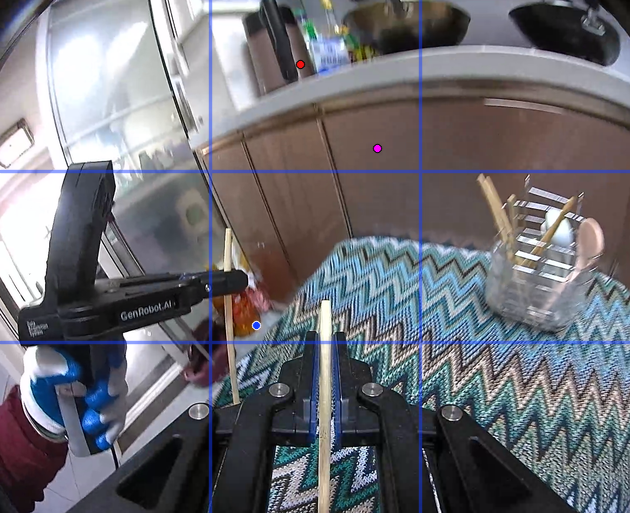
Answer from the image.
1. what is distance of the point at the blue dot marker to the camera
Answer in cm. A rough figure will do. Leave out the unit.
108
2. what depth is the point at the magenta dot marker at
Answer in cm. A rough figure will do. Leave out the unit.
41
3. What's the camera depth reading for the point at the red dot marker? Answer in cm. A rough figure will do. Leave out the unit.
47
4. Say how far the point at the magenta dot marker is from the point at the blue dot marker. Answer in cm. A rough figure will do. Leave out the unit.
91
